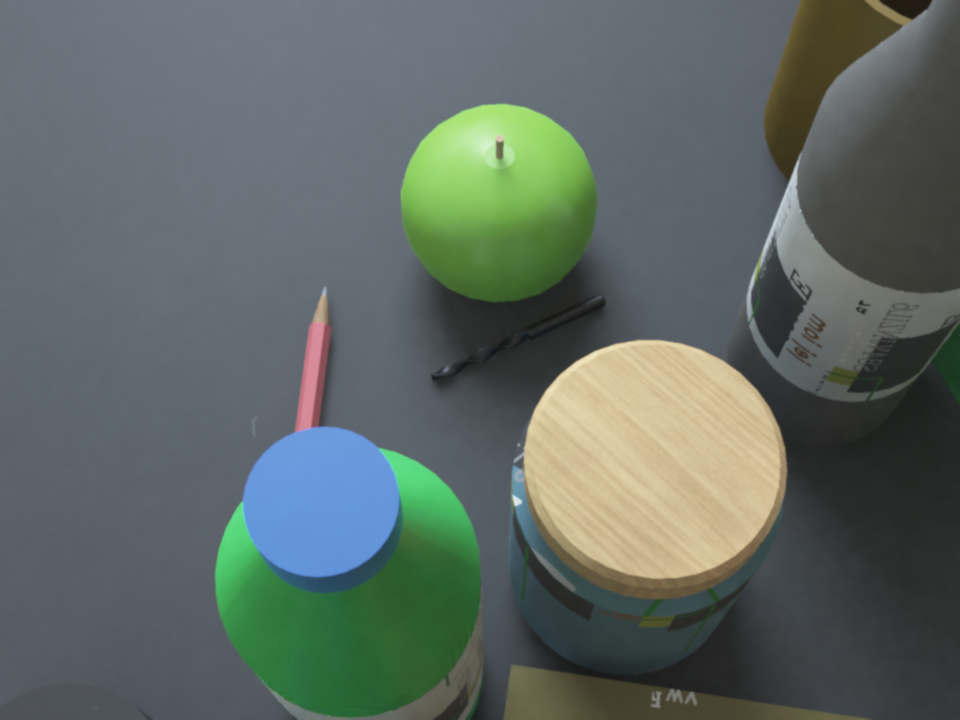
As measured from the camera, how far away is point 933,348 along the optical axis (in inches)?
15.42

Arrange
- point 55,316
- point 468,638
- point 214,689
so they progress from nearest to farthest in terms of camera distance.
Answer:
point 468,638
point 214,689
point 55,316

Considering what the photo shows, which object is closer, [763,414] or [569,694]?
[763,414]

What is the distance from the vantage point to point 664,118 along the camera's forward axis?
50.4 cm

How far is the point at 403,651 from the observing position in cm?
29.4

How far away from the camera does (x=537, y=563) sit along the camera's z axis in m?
0.35

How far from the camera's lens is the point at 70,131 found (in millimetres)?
504

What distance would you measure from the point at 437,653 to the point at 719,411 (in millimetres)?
97

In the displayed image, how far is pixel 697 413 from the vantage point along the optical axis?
1.131 ft

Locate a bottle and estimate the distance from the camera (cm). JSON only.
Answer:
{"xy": [353, 583], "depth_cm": 26.7}

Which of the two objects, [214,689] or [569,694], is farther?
[214,689]

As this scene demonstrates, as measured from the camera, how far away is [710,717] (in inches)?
15.39

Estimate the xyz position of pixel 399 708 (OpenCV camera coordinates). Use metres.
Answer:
(-0.019, 0.081, 0.317)

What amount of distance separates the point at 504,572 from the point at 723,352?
0.352ft

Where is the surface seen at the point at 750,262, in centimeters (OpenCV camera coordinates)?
(9.5, -3.4, 48.0)

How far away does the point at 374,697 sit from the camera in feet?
0.98

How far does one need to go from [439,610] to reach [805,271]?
14.3 centimetres

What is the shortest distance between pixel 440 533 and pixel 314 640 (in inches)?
1.39
